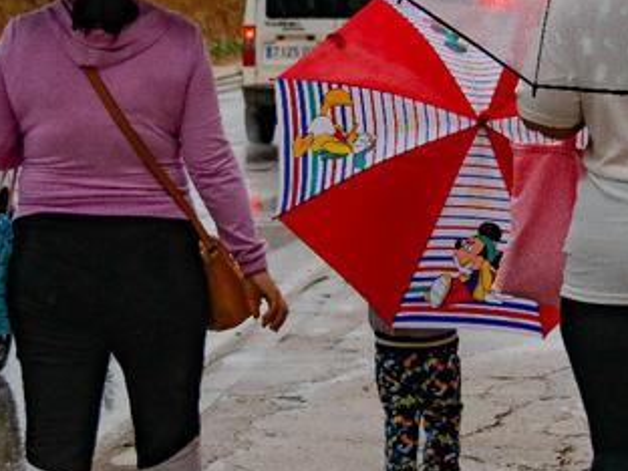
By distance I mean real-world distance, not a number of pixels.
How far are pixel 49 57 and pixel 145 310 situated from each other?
2.05 feet

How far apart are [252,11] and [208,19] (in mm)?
30772

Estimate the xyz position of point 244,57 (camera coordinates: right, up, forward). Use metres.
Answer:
(-0.67, 1.72, 19.14)

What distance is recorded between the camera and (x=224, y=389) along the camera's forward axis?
813cm

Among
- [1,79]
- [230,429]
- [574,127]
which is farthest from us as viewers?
[230,429]

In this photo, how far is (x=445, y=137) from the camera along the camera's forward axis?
4817 mm

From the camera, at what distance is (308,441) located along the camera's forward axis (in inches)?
277

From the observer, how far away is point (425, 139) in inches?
190

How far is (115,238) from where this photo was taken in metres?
4.58

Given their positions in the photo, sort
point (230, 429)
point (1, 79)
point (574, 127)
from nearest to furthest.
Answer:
1. point (574, 127)
2. point (1, 79)
3. point (230, 429)

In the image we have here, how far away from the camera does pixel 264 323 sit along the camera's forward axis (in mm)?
4821

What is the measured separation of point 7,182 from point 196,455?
3.63m

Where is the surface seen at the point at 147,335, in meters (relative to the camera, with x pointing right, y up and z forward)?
(-0.39, -0.23, 4.66)

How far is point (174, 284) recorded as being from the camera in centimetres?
464

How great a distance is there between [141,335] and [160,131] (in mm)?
475

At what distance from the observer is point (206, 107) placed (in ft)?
15.3

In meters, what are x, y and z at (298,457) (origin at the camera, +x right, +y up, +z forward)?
(-0.05, -0.75, 6.78)

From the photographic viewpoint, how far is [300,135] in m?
4.80

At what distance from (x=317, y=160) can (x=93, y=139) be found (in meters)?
0.56

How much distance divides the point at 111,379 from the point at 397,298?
13.4ft

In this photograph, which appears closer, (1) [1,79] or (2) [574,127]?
(2) [574,127]

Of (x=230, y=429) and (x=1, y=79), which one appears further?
(x=230, y=429)
